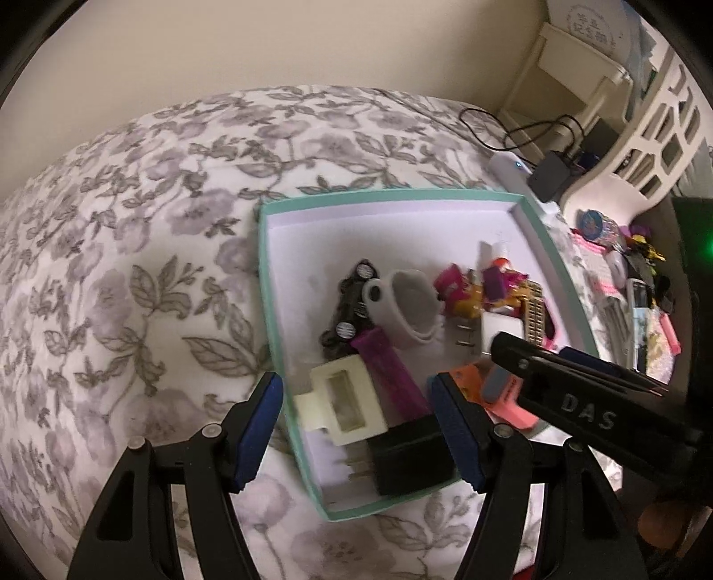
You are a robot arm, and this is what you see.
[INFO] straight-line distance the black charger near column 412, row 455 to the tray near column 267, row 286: 144 mm.
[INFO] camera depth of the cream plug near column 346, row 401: 161 mm.
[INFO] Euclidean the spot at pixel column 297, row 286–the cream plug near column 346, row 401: 98 mm.
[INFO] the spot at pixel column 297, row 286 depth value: 211 mm.
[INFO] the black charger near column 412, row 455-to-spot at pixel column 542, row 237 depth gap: 115 mm.
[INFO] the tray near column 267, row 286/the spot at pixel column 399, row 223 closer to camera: The tray near column 267, row 286.
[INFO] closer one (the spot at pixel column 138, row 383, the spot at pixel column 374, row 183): The spot at pixel column 138, row 383.
